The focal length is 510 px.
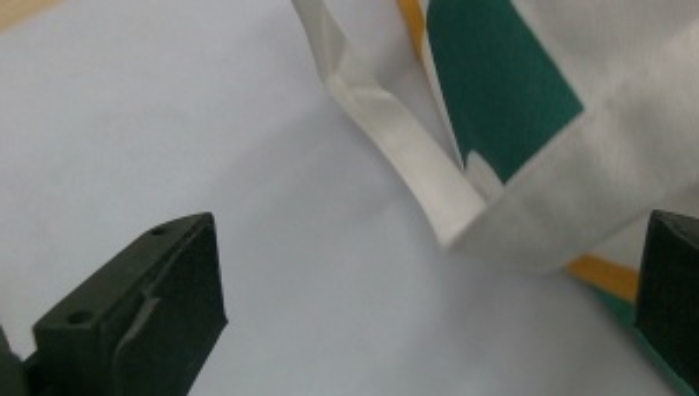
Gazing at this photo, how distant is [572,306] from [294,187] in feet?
0.500

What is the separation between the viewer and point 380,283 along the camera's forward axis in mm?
248

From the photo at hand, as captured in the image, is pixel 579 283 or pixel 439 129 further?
pixel 439 129

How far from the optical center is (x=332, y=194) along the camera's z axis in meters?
0.266

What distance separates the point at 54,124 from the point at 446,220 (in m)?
0.221

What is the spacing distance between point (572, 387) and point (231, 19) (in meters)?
0.276

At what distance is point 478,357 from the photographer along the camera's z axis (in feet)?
0.767

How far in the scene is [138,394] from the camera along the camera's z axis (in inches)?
2.70

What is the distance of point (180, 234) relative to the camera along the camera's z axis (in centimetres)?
8.7

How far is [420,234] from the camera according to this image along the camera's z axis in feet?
0.842

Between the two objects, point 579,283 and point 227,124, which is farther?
point 227,124

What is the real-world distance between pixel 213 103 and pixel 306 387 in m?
0.162

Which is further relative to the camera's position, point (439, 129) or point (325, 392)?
point (439, 129)

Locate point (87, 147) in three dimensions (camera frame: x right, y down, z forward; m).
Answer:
(-0.142, -0.027, 0.281)

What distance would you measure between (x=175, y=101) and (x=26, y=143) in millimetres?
82

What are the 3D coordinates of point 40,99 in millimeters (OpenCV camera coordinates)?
(-174, -56, 295)

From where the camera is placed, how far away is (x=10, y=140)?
0.933 feet

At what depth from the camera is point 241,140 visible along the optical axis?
280mm

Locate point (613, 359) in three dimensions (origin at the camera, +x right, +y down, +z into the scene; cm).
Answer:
(12.6, 7.7, 23.2)

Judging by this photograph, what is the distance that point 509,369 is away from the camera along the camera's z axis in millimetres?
231
